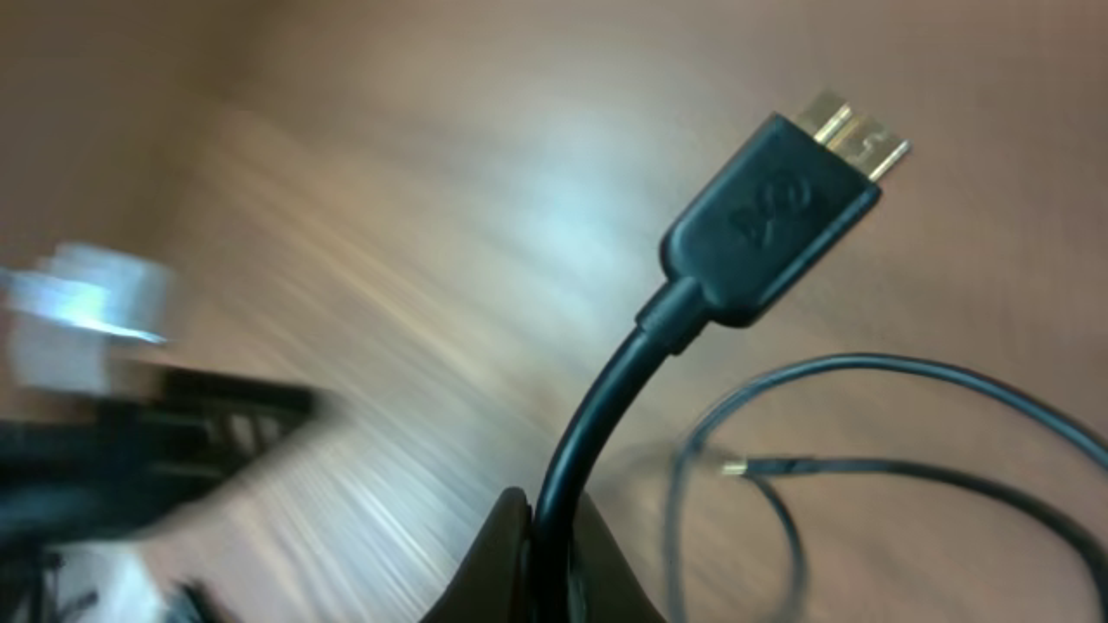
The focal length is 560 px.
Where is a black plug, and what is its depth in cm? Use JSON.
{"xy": [786, 198], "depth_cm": 6.9}
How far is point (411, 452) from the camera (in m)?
0.446
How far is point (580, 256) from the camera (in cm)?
39.8
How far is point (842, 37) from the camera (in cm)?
33.3
